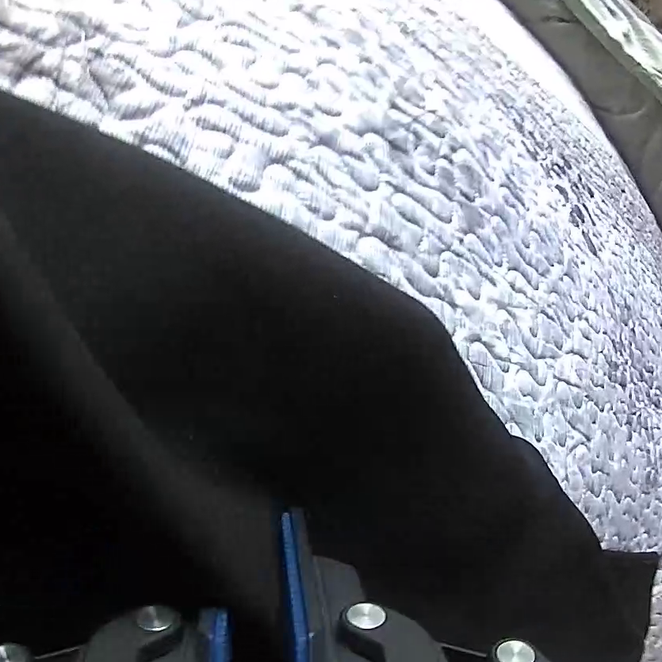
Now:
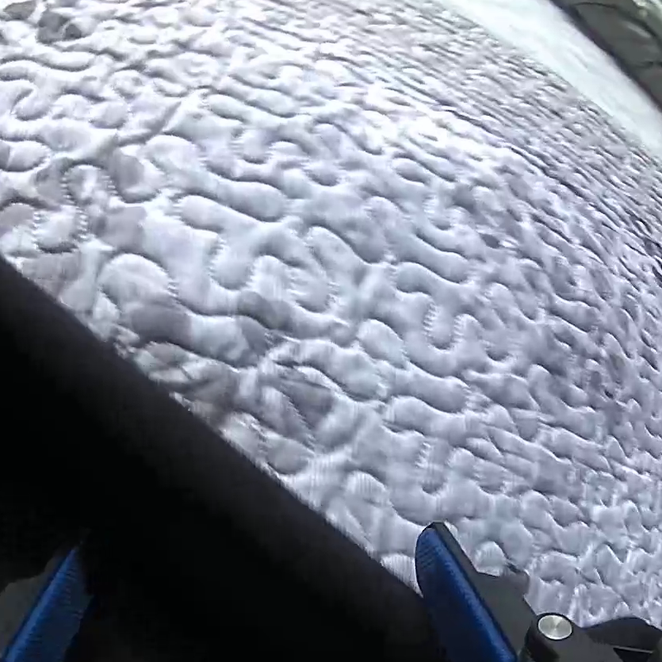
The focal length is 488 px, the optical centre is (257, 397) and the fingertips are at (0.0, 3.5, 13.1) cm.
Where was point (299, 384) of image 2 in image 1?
[102, 67]
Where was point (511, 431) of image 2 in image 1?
[342, 171]
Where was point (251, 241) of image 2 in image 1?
out of view
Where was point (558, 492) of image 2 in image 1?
[407, 252]
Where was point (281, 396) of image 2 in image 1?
[82, 69]
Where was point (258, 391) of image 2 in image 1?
[59, 62]
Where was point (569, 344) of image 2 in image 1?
[414, 135]
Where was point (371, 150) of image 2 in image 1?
out of view
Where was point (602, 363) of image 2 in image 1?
[454, 166]
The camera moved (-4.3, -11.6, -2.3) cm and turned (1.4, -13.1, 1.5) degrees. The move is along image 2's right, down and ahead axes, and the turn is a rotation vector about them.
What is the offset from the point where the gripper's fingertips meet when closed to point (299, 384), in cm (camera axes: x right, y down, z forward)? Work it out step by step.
Match in image 1: (102, 67)
Lens distortion: too large to triangulate
Estimated depth ≈ 18.2 cm
Right of the camera = (x - centre x) · depth / focal length = (299 - 257) · 18.2 / 488 = 1.6 cm
Down from the camera = (y - centre y) · depth / focal length = (384 - 397) · 18.2 / 488 = -0.5 cm
Offset = (right, down, depth) - fingertips = (1.6, -0.5, 18.2) - (0.0, 3.5, 13.1) = (1.6, -4.0, 5.1) cm
Between the fingers? no
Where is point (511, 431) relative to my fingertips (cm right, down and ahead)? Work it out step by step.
Match in image 1: (342, 171)
Lens distortion: too large to triangulate
Estimated depth ≈ 21.5 cm
Right of the camera ≈ 12.5 cm
Down from the camera ≈ 1.7 cm
Offset = (right, down, depth) - fingertips = (12.5, 1.7, 21.5) - (0.0, 3.5, 13.1) = (12.5, -1.8, 8.4) cm
Between the fingers? no
